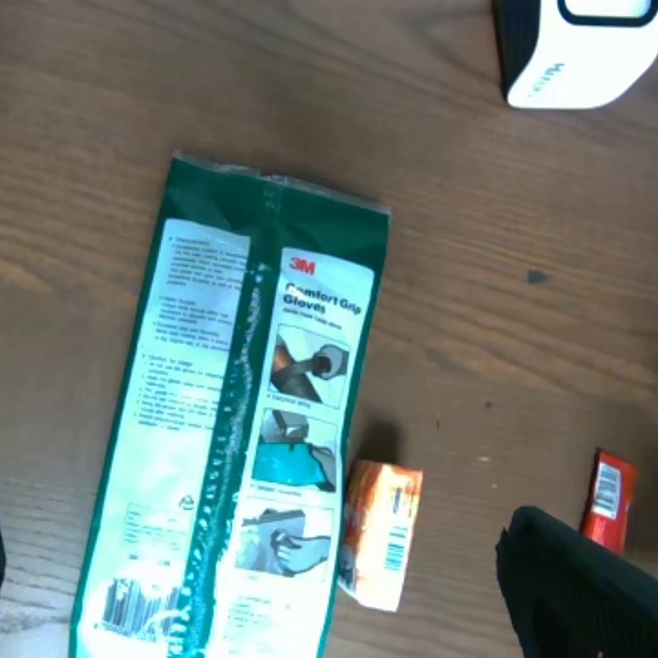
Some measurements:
**When the red packet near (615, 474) is moved to the green glove package, is the motion up or down in the image?**
down

**If the robot picked up the small orange box near (382, 501), would it need to carry it left or right to reach the red packet?**
right

**In terms of the image's left and right, which way does the green glove package go to reach the red packet?**
right

**After a forward step of 40cm, would the gripper's fingertips sit short of the red packet? Reply YES or NO.**
NO

